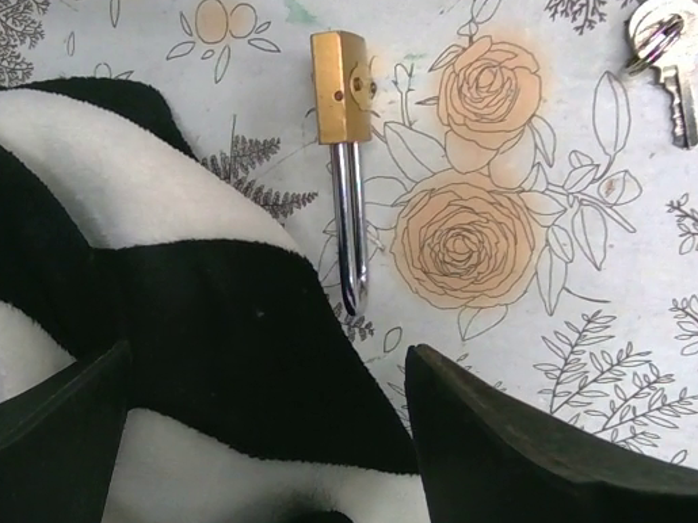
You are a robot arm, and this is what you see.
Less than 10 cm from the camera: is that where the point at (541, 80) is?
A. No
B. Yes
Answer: A
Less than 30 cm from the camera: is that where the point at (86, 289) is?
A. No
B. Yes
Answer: B
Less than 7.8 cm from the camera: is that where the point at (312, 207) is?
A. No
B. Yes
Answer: A
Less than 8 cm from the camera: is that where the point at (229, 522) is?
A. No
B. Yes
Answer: A
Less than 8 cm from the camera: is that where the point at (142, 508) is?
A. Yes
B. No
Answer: B
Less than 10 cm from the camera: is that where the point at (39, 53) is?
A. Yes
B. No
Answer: B
